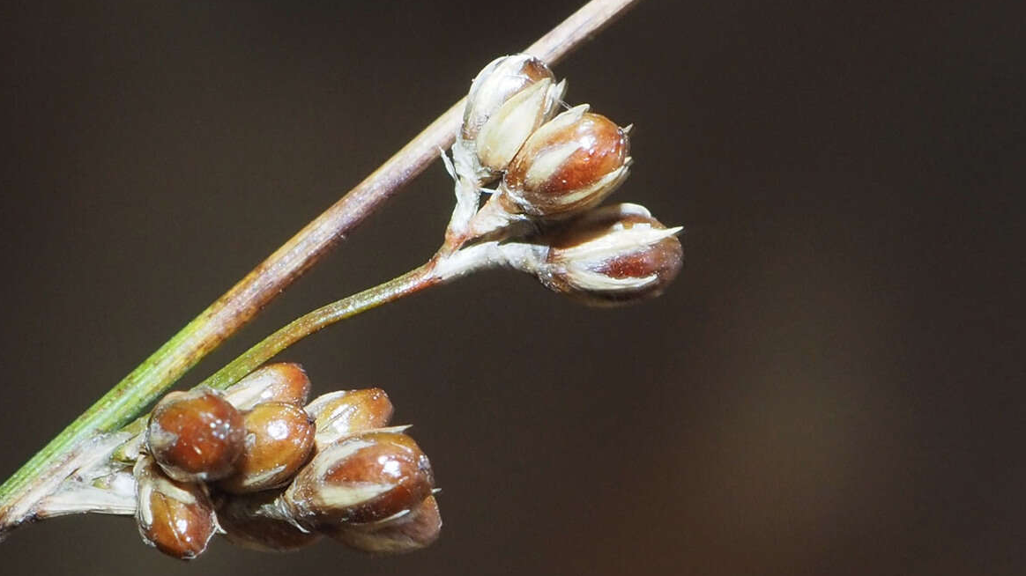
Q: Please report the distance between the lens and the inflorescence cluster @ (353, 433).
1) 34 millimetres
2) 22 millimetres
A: 1
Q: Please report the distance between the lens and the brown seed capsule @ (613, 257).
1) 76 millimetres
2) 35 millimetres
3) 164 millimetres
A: 2
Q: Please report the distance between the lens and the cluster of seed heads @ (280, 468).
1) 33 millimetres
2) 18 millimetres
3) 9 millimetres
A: 1
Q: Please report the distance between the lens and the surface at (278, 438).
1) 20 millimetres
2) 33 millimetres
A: 2
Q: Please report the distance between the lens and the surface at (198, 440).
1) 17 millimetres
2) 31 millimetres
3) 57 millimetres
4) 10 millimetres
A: 2
